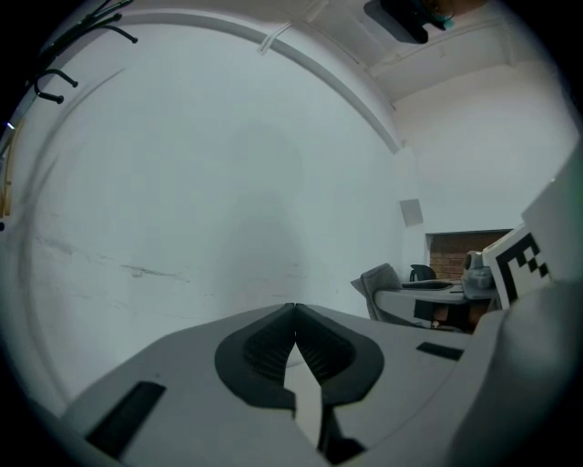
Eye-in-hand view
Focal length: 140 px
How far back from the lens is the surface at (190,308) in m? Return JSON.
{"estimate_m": 0.243}
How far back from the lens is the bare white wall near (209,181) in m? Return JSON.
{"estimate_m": 0.285}
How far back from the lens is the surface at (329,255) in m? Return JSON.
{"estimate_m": 0.457}
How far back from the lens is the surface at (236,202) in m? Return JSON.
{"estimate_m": 0.317}
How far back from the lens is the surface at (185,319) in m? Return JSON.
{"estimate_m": 0.232}
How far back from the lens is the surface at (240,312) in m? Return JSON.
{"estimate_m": 0.298}
